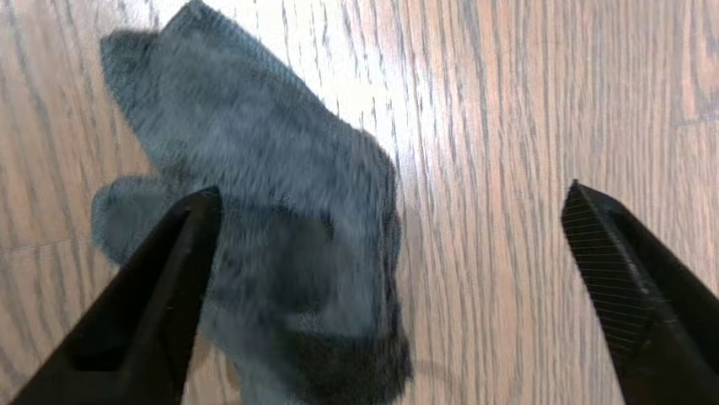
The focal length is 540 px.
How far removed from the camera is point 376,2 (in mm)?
227

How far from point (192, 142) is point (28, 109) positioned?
64 mm

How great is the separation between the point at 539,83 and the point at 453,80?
1.71 inches

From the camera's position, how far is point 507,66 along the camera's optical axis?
0.248m

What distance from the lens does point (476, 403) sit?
0.270 metres

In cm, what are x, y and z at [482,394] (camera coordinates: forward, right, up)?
(27.0, 6.2, -9.6)

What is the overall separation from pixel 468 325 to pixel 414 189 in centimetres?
7.3

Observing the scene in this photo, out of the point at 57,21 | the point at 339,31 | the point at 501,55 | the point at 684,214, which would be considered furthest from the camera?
the point at 684,214

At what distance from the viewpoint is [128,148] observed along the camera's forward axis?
0.690 ft

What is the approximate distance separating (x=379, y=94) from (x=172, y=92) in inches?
3.31

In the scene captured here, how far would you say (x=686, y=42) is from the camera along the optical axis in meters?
0.269

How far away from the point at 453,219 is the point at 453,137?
3.8 centimetres

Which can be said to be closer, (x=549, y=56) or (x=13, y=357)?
(x=13, y=357)

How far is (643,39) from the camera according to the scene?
265 mm

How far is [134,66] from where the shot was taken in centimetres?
20.4

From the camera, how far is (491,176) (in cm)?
25.5

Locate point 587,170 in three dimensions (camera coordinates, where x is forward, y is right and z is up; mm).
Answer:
(267, 111, 16)

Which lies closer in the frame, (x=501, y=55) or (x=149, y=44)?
(x=149, y=44)

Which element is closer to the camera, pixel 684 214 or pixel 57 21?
pixel 57 21

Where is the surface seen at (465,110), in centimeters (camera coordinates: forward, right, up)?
(24.6, 4.7, 4.1)

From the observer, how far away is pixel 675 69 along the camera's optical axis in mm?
270

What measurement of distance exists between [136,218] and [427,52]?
0.137 m

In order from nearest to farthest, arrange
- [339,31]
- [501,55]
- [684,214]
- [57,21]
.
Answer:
[57,21], [339,31], [501,55], [684,214]
